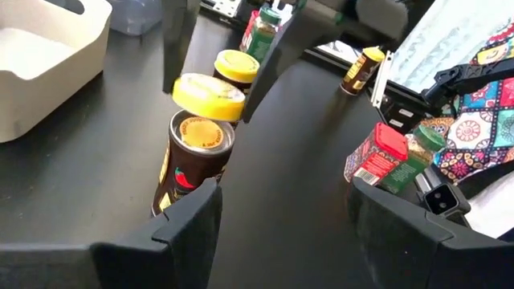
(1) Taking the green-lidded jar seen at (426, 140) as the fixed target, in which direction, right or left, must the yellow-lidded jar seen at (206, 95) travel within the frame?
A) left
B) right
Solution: B) right
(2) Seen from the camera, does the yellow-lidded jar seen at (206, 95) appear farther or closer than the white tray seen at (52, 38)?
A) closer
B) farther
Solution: A) closer
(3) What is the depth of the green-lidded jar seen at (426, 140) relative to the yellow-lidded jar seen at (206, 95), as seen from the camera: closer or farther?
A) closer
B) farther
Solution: B) farther
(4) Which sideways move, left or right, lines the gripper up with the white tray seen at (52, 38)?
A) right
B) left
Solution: B) left
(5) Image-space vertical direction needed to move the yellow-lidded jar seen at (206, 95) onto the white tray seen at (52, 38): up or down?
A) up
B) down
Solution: A) up
